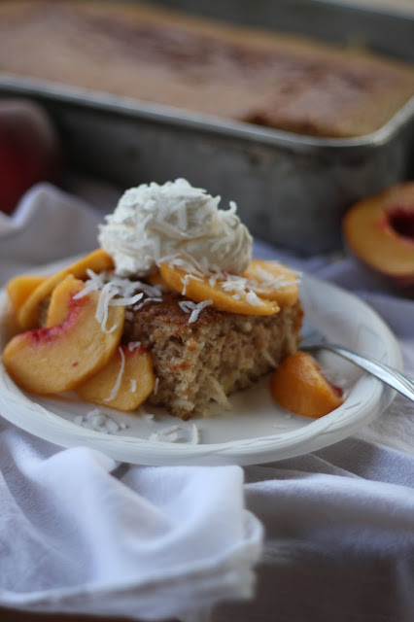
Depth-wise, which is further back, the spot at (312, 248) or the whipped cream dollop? The spot at (312, 248)
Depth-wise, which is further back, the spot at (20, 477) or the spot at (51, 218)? The spot at (51, 218)
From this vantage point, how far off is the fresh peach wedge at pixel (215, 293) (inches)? Approx. 17.5in
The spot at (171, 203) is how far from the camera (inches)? Approx. 17.8in
